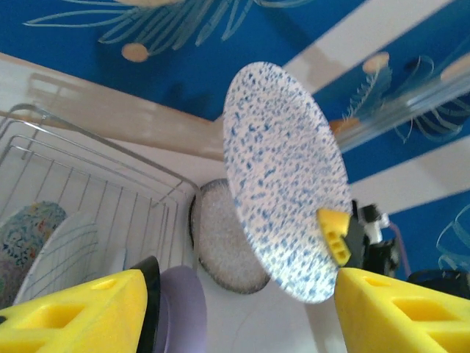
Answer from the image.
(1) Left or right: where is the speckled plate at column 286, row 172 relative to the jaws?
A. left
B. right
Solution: B.
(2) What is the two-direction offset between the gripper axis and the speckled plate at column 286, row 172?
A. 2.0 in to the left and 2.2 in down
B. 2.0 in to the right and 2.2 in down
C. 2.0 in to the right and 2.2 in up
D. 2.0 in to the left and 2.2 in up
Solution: B.
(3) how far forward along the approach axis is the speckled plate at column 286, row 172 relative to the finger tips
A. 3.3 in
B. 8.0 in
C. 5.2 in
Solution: B.
